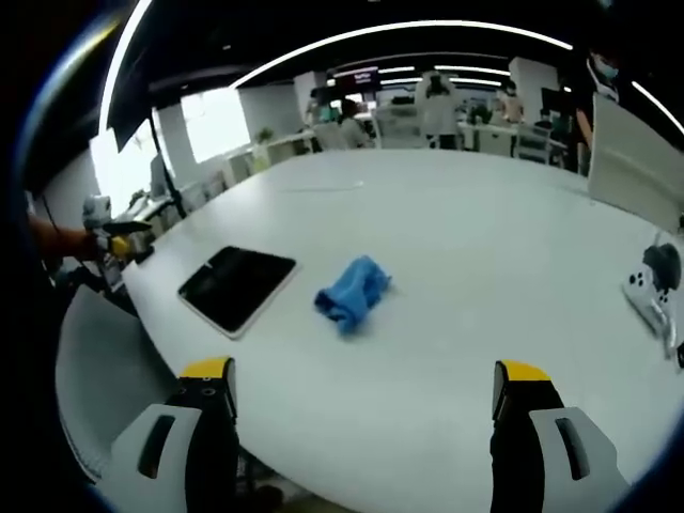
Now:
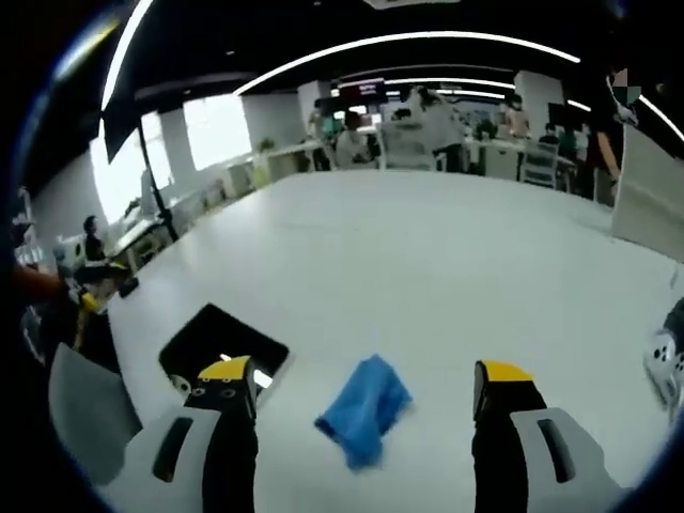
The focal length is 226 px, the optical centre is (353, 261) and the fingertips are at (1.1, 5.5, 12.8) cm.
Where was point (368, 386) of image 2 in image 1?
[357, 270]
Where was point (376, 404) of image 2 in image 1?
[363, 281]
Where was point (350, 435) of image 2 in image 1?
[341, 297]
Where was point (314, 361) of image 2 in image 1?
[316, 267]
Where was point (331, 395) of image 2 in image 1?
[330, 282]
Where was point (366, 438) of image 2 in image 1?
[355, 303]
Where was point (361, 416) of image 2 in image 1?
[351, 287]
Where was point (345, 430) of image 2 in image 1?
[338, 296]
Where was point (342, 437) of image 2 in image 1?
[336, 304]
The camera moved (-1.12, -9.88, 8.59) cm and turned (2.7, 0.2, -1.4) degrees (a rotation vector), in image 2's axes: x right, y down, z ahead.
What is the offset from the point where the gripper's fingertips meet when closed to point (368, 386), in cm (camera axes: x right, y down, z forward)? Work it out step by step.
Match in image 1: (357, 270)
Lens distortion: too large to triangulate
Depth ≈ 20.5 cm
Right of the camera ≈ 1.5 cm
Down from the camera ≈ 12.7 cm
From the fingertips = (right, down, depth) - fingertips = (1.5, 12.7, 20.5) - (1.1, 5.5, 12.8) = (0.4, 7.2, 7.7) cm
Between the fingers? no
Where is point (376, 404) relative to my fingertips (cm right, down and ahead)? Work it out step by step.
Match in image 1: (363, 281)
Lens distortion: too large to triangulate
Depth ≈ 18.4 cm
Right of the camera ≈ 2.2 cm
Down from the camera ≈ 13.7 cm
From the fingertips = (right, down, depth) - fingertips = (2.2, 13.7, 18.4) - (1.1, 5.5, 12.8) = (1.1, 8.2, 5.6) cm
Between the fingers? no
